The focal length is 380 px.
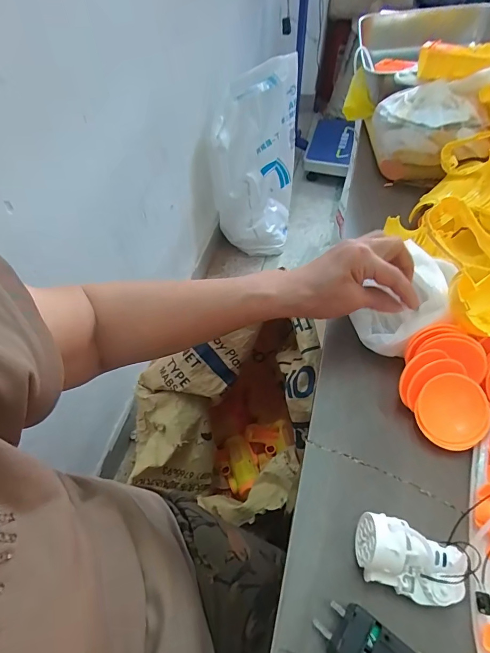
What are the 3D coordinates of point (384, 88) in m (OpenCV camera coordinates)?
(0.203, -0.346, 0.564)

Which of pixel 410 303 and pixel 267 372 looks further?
pixel 267 372

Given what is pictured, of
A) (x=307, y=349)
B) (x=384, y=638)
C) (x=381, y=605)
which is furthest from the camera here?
(x=307, y=349)

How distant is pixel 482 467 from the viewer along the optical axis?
295 millimetres

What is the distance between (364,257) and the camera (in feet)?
1.029

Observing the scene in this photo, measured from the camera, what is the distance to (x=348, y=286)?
31.6 centimetres

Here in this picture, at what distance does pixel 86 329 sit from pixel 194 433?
41.7 centimetres

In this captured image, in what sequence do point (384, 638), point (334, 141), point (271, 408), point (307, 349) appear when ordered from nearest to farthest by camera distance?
point (384, 638) → point (307, 349) → point (271, 408) → point (334, 141)

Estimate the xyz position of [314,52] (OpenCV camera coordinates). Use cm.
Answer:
(33.7, -132.2, 188.6)

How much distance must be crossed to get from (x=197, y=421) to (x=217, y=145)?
89.1cm

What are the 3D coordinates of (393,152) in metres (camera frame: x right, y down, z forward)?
(0.194, -0.227, 0.505)

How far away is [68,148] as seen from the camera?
535 mm

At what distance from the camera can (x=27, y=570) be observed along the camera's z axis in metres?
0.159

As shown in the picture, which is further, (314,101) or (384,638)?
(314,101)

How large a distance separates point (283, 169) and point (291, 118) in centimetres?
16.8

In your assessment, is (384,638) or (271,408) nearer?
(384,638)

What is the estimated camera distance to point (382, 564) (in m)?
0.237

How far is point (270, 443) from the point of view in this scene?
0.854m

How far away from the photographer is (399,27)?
0.746 meters

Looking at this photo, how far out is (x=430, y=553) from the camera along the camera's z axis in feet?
0.802

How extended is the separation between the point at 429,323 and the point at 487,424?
0.094 m

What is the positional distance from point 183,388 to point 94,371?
0.297 meters

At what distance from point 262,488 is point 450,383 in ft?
1.220
